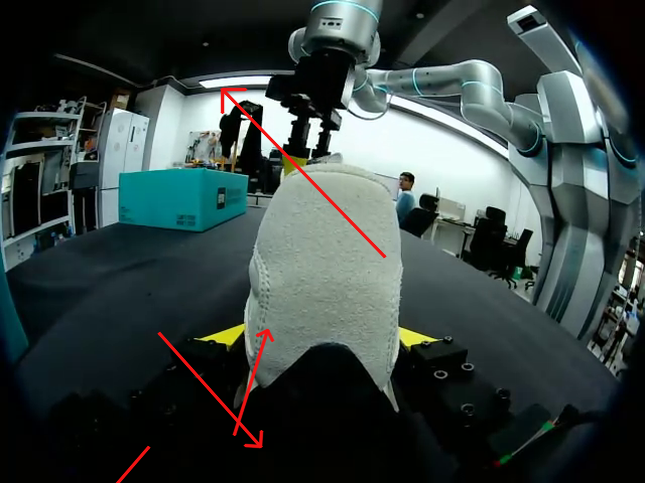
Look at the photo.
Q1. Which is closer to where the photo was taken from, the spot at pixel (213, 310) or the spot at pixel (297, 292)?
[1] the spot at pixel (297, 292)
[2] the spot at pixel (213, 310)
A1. [1] the spot at pixel (297, 292)

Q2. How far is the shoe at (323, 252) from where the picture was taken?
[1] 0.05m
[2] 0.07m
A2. [2] 0.07m

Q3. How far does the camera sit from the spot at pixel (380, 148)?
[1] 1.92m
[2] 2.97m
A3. [2] 2.97m

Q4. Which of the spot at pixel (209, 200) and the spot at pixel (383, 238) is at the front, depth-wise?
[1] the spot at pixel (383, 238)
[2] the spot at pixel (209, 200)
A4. [1] the spot at pixel (383, 238)

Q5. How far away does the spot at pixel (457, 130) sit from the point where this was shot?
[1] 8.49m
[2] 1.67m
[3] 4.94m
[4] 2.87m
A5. [4] 2.87m

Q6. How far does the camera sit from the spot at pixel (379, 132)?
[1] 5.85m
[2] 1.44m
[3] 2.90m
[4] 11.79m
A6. [3] 2.90m

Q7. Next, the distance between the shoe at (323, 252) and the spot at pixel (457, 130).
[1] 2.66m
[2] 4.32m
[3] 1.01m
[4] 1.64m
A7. [2] 4.32m

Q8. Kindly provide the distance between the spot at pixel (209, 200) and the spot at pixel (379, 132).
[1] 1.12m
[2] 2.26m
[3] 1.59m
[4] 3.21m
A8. [4] 3.21m

